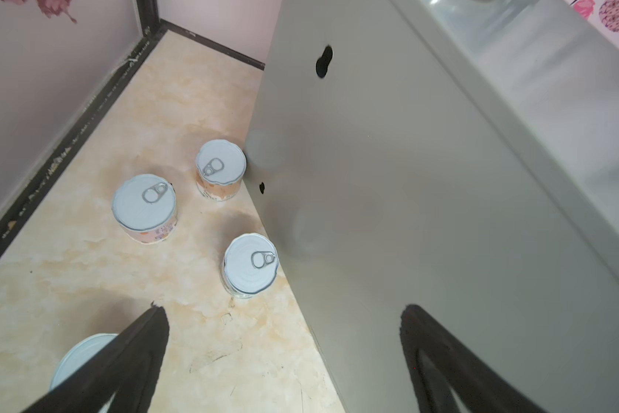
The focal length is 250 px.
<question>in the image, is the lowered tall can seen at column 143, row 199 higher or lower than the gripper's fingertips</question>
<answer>higher</answer>
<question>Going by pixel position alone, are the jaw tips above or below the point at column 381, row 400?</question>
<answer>above</answer>
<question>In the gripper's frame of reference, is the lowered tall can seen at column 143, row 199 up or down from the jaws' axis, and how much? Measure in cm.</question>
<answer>down by 7.7</answer>
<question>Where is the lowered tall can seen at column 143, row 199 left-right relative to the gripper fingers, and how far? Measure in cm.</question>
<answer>left by 17.6</answer>
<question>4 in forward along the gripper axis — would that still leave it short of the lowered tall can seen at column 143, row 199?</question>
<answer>yes</answer>
